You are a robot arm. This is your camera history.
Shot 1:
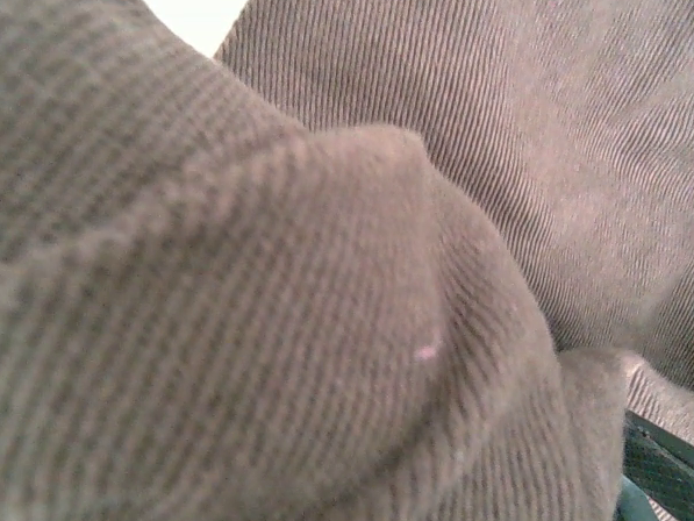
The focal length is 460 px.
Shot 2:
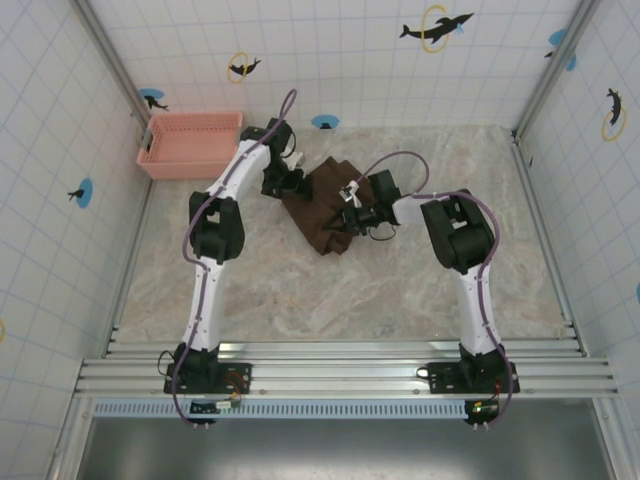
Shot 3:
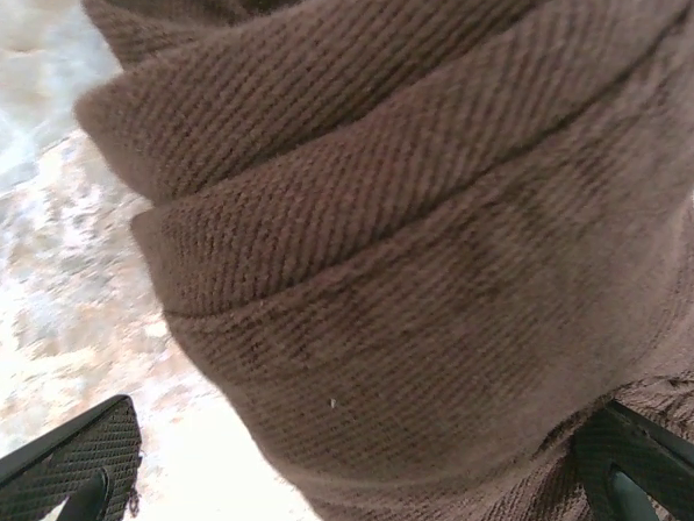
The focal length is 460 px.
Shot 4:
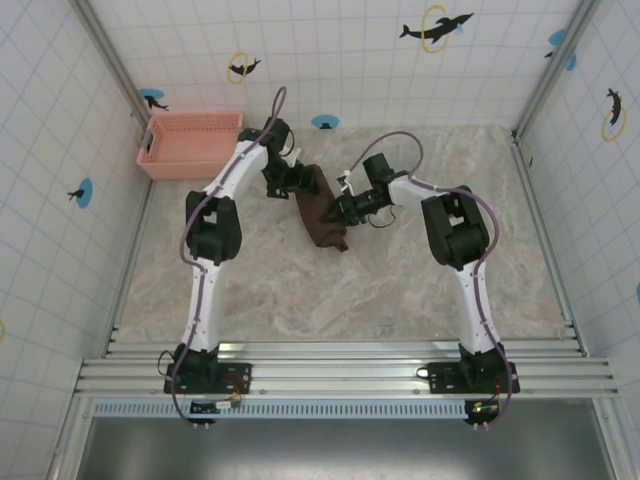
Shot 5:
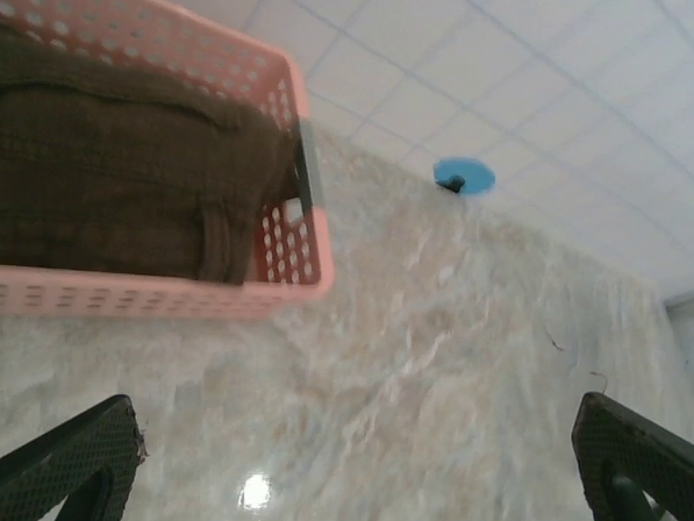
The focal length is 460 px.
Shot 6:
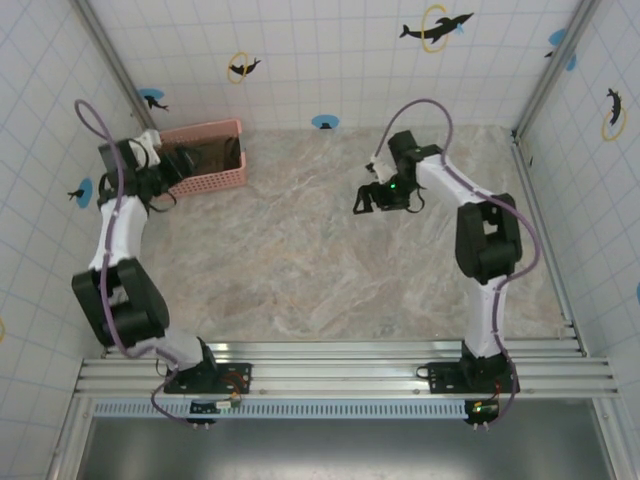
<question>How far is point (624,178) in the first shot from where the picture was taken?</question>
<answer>6 in</answer>
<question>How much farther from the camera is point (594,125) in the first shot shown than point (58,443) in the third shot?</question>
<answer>3 in</answer>
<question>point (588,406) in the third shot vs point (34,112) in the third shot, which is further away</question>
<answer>point (34,112) in the third shot</answer>
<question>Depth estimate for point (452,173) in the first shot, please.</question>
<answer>5 in</answer>
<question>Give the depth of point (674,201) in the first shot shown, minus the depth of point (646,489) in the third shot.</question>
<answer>3 in</answer>
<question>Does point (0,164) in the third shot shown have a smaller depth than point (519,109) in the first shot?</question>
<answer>yes</answer>
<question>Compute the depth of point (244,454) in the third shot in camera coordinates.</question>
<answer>6 in</answer>
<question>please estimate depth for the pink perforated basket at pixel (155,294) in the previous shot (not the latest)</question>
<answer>9 in</answer>
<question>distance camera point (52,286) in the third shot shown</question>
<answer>5 in</answer>
